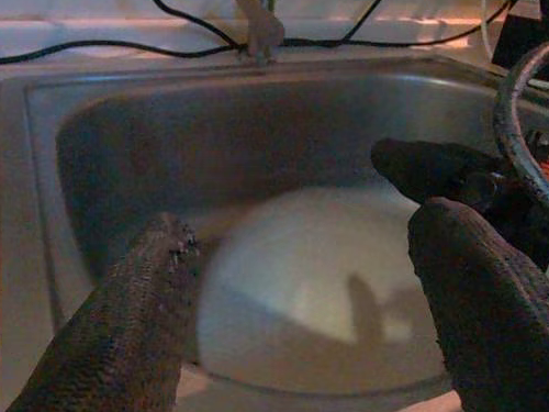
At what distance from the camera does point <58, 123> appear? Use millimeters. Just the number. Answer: 330
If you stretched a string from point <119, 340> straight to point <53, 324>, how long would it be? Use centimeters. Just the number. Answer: 12.4
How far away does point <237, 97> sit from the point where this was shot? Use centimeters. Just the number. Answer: 45.9
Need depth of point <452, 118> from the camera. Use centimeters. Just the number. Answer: 53.7
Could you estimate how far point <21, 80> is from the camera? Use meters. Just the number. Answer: 0.380
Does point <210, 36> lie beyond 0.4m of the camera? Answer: yes
